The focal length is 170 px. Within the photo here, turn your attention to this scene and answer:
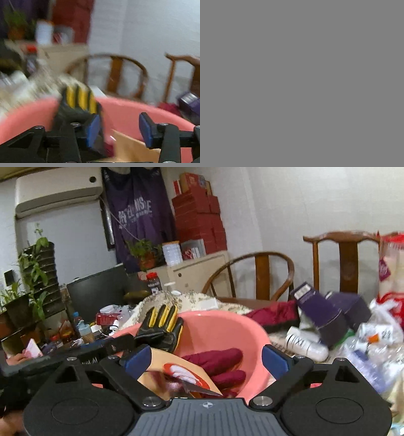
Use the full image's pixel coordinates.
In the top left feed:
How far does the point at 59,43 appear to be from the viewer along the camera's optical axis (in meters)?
1.28

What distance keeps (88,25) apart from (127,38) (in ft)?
1.33

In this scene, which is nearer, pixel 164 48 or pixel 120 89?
pixel 164 48

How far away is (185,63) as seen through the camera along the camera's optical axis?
1302 millimetres

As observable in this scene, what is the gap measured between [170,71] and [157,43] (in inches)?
16.96

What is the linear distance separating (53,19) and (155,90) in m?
1.12

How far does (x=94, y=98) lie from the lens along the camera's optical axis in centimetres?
40.0

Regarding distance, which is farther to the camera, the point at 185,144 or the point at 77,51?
the point at 77,51

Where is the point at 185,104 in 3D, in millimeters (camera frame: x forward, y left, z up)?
(473, -263, -73)

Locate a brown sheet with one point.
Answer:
(131,147)

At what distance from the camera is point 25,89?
0.43 metres

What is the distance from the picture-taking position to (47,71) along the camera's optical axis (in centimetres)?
57.0

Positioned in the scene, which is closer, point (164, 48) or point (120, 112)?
point (120, 112)

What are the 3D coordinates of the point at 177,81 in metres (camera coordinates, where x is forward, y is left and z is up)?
(1.353, -0.669, -0.004)

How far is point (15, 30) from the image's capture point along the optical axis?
1125 millimetres

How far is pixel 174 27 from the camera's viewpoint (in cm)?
128.8

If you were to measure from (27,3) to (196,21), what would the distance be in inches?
61.26

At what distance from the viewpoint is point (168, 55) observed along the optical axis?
1.05m
